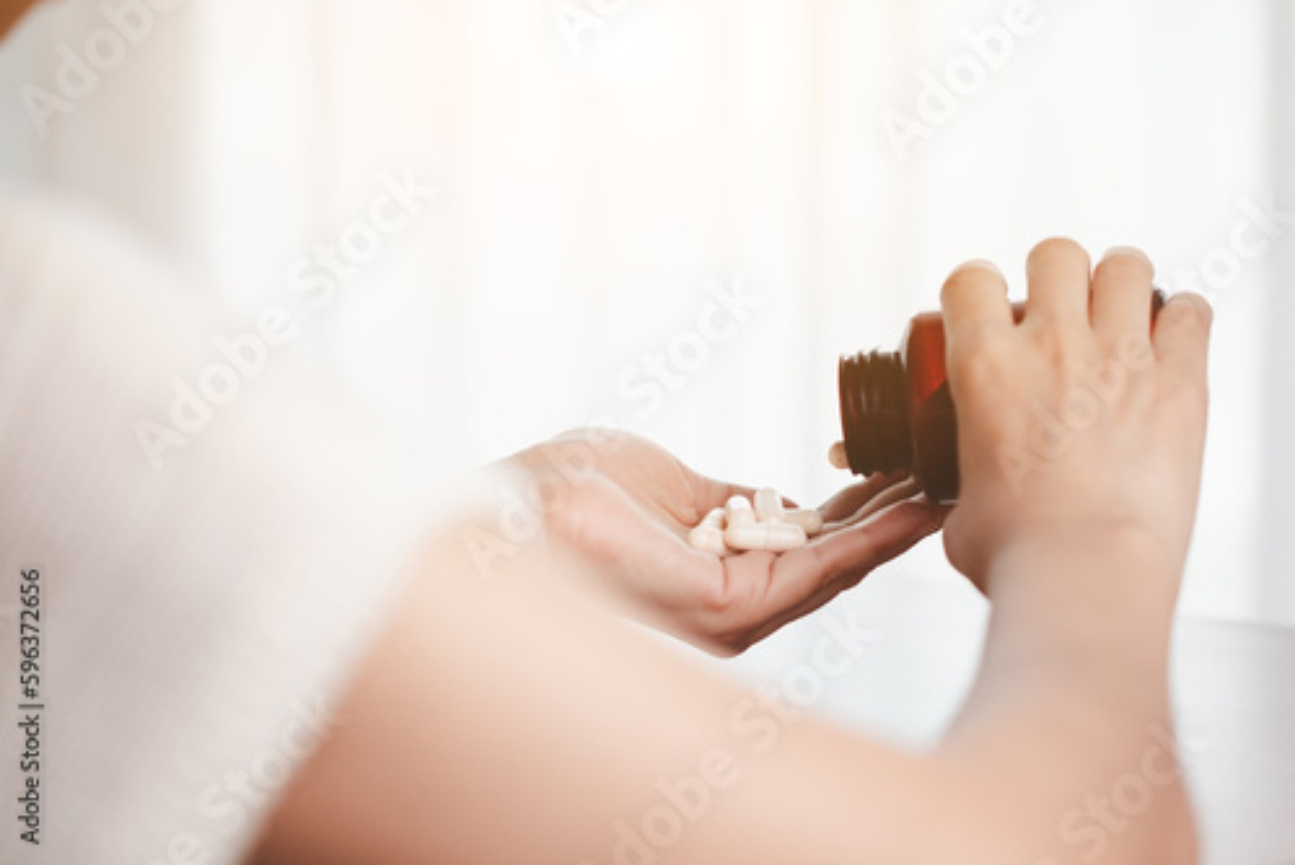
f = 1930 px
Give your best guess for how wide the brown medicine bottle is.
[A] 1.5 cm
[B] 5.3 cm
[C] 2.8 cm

[B] 5.3 cm

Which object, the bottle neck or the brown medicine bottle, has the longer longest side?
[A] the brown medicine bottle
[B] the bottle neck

[A] the brown medicine bottle

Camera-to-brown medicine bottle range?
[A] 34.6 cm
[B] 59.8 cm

[B] 59.8 cm

